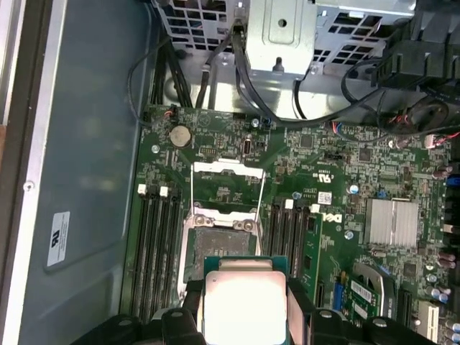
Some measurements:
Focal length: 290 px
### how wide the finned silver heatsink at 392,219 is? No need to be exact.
Best guess: 5 cm.

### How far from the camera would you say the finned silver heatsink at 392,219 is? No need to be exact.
I'd say 26 cm.

